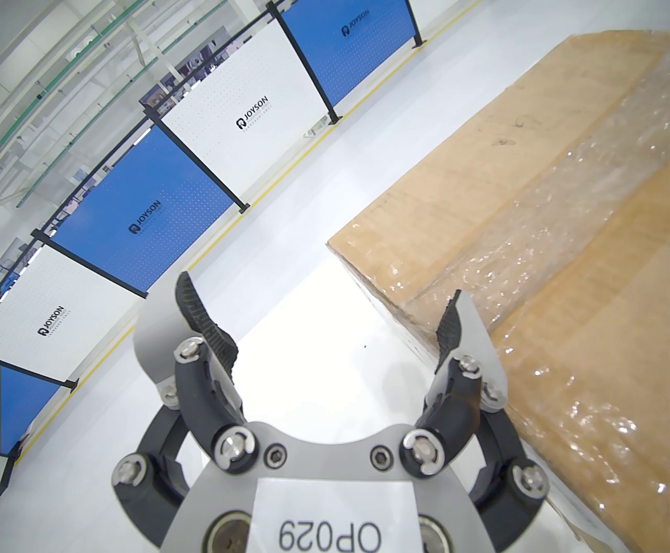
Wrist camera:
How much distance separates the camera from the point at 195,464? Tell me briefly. Looks like 1.14 metres.
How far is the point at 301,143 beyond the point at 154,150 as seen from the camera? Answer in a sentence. That's about 0.60 metres.
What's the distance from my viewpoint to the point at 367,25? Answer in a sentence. The camera is 2.47 metres from the point at 367,25.
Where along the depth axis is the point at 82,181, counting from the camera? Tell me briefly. Somewhere near 2.03 metres.
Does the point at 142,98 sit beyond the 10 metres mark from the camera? no
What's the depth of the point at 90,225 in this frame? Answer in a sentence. That's 2.14 metres.
